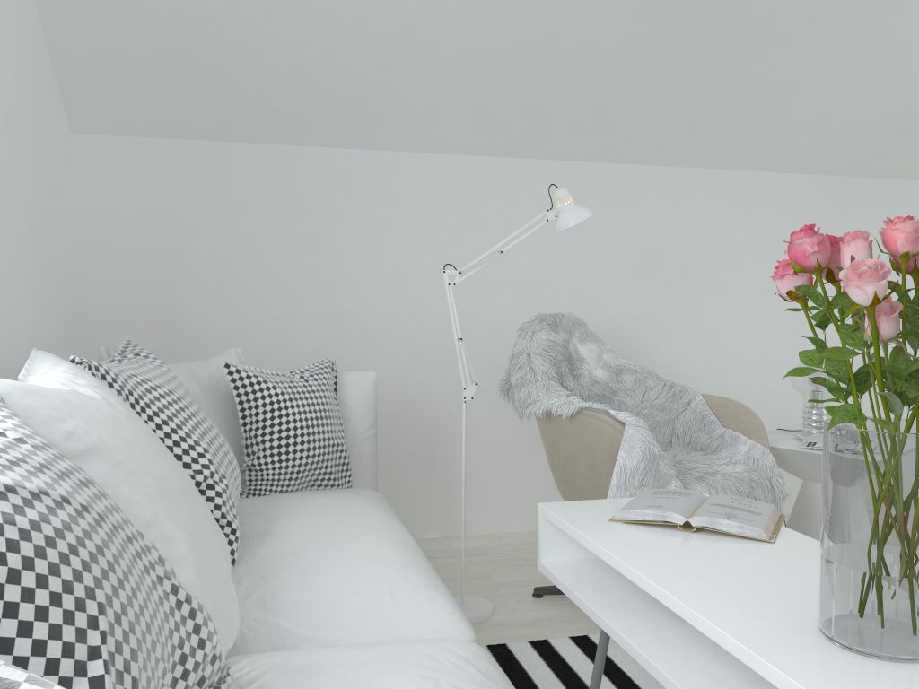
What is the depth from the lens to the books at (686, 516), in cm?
177.3
